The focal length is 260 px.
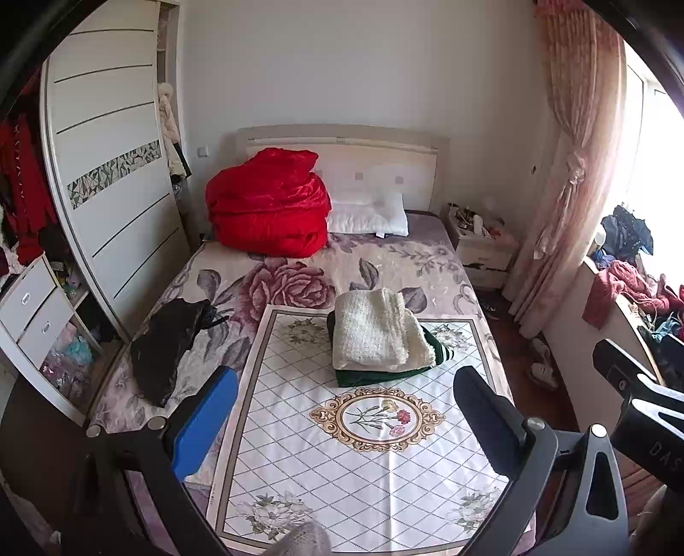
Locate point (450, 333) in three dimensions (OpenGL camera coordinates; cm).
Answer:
(38.5, -16.0, -89.6)

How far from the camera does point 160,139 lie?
3.856 feet

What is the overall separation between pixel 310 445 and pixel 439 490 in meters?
0.35

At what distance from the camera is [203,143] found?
1.41m

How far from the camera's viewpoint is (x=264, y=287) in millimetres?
1074

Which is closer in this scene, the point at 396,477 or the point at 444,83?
the point at 396,477

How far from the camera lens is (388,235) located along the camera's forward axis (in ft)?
4.66

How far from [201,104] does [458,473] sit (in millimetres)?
2211

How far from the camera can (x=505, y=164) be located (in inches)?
57.17

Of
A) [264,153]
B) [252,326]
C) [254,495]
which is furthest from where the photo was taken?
[264,153]

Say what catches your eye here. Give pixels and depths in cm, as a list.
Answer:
- patterned mat (324, 478): 51.5 cm
- folded dark green garment (372, 377): 73.1 cm
- bed (449, 273): 118.5 cm

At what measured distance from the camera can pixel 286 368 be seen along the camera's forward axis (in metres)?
0.78

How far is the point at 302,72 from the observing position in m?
1.14

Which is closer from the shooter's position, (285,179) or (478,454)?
(478,454)

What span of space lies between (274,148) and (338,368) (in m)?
1.30

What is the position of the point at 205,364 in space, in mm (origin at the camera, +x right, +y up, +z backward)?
(-466, -249, -765)

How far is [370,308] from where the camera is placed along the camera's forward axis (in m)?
0.82

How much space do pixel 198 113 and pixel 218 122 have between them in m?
0.17
